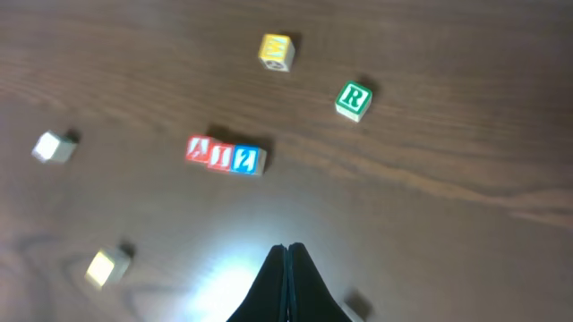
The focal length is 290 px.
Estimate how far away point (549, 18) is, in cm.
29.4
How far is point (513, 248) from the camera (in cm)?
28.0
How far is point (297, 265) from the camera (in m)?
0.08
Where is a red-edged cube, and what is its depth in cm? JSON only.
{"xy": [221, 150], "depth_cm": 33.4}
